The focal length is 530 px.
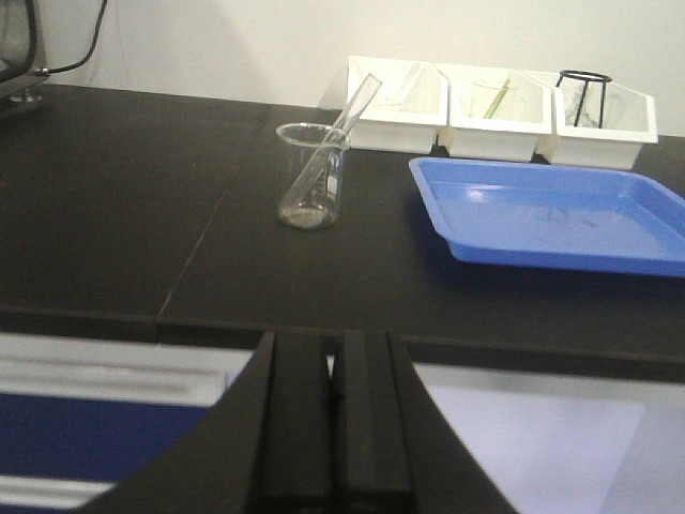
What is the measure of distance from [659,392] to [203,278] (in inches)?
15.57

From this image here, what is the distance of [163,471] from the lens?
0.070 meters

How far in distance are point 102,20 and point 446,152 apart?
710 millimetres

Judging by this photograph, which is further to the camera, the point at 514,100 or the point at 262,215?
the point at 514,100

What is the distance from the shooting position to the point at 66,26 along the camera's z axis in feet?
3.341

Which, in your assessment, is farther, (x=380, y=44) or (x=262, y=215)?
(x=380, y=44)

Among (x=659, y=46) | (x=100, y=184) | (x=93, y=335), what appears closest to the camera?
(x=93, y=335)

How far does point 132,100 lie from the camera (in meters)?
1.002

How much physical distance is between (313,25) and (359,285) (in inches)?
27.70

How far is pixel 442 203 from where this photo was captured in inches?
25.83

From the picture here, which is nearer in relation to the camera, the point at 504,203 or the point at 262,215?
the point at 262,215

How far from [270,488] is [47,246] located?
49.2 centimetres

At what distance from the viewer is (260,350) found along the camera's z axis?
0.110 meters

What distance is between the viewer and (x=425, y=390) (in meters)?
0.097

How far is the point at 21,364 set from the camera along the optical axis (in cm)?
45.2

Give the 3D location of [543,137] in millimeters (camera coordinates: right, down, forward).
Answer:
(330, -152, 824)

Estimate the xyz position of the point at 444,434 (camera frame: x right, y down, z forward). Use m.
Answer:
(0.018, 0.032, 0.084)

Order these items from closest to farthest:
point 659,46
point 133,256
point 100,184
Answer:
point 133,256, point 100,184, point 659,46

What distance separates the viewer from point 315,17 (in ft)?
3.304

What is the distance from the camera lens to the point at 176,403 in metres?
0.470

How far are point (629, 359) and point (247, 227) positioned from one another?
1.214 ft

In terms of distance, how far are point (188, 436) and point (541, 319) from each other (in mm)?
421

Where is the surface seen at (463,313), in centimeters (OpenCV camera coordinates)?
(11.3, 6.7, 44.8)
